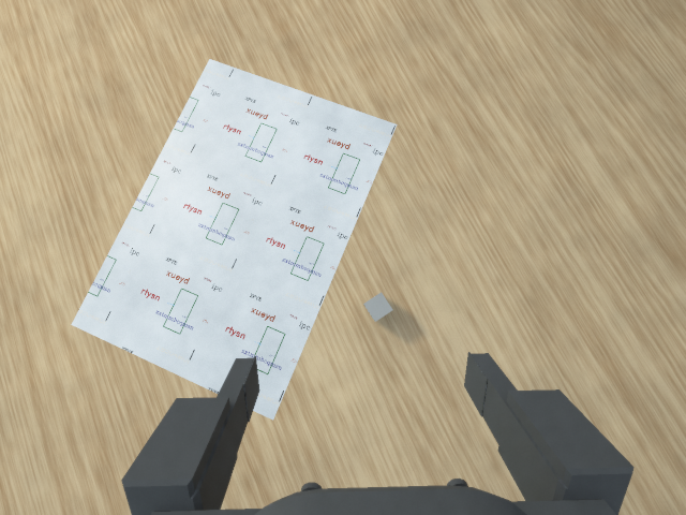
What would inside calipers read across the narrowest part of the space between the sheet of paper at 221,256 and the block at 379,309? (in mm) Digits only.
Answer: 35
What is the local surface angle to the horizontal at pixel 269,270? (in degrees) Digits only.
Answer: 0
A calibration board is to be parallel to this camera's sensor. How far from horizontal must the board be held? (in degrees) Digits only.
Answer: 9
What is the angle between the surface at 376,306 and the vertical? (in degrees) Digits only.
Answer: 90
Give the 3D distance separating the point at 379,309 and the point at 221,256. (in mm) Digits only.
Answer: 157
